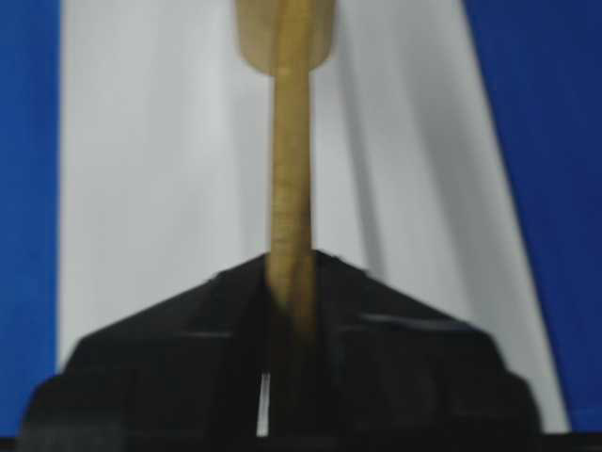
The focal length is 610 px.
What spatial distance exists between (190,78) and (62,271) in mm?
129

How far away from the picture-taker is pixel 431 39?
35.4cm

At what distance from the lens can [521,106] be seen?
33.1 centimetres

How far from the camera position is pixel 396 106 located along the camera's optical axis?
0.34m

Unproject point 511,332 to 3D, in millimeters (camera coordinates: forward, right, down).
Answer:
(288, 101, 46)

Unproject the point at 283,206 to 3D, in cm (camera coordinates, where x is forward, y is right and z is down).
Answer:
(12.4, -0.3, -0.6)

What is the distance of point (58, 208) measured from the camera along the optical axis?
0.32 m

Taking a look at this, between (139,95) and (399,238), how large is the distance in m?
0.17

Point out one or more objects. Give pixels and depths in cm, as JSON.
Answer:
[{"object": "handle", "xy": [292, 187], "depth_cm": 12.5}]

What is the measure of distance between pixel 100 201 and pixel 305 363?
235mm

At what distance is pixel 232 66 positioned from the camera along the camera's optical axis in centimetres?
34.9

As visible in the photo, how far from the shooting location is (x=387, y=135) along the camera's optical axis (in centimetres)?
33.1

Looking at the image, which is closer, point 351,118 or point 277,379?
point 277,379

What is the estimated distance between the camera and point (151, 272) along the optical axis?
30.4 centimetres

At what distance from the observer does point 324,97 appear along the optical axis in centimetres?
34.3

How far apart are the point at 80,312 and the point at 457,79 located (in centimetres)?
23.6

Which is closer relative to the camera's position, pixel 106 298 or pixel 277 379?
pixel 277 379

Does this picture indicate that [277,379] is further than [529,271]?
No
